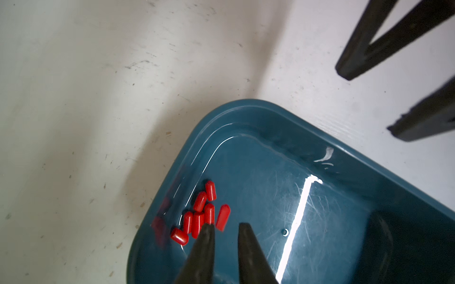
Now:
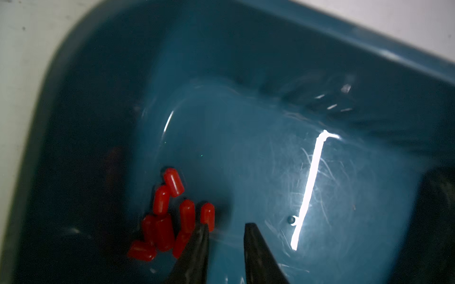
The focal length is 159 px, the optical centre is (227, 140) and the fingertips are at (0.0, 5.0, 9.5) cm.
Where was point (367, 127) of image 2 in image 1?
[335, 176]
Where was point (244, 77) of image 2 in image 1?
[266, 135]
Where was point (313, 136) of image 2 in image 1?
[303, 176]
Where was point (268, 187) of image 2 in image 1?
[271, 205]
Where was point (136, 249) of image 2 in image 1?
[176, 236]
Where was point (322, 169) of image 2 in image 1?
[307, 199]
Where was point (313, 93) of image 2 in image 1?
[305, 150]
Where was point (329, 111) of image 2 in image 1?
[314, 163]
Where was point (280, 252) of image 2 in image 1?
[274, 256]
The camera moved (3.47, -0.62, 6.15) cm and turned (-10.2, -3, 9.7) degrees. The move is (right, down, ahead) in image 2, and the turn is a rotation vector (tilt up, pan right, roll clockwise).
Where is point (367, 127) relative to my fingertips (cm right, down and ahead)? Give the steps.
Match in image 1: (335, 176)
Lens distortion: small
Without the rotation = (335, 176) rotated by (10.2, 3, -9.7) degrees = (348, 128)
Disparity in x = 348 - 367 = -19 px
Pixels from centre = 348 - 227 = 121 px
Depth = (focal length · move right - pixels from centre · move ahead) / disparity = (159 · 3.47 - 121 · 6.15) / (-19) = (551.73 - 744.15) / (-19) = -192.42 / (-19) = 10.1 cm
Right of the camera = (x - centre x) · depth / focal length = (367 - 227) · 10.1 / 159 = 8.9 cm
Down from the camera = (y - centre y) · depth / focal length = (127 - 140) · 10.1 / 159 = -0.8 cm
Offset = (right, down, depth) - fingertips = (8.9, -0.8, 10.1) - (0.0, 5.0, 9.5) = (8.9, -5.8, 0.6) cm
Between the fingers? no
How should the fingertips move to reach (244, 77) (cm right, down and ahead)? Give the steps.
Match in image 1: (266, 135)
Lens distortion: small
Without the rotation = (266, 135) rotated by (10.2, 3, -9.7) degrees = (272, 98)
Disparity in x = 272 - 244 = 28 px
Pixels from centre = 272 - 227 = 45 px
Depth = (focal length · move right - pixels from centre · move ahead) / disparity = (159 · 3.47 - 45 · 6.15) / 28 = (551.73 - 276.75) / 28 = 274.98 / 28 = 9.8 cm
Right of the camera ≈ 1.1 cm
Down from the camera ≈ -3.6 cm
Offset = (right, down, depth) - fingertips = (1.1, -3.6, 9.8) - (0.0, 5.0, 9.5) = (1.1, -8.6, 0.3) cm
Between the fingers? no
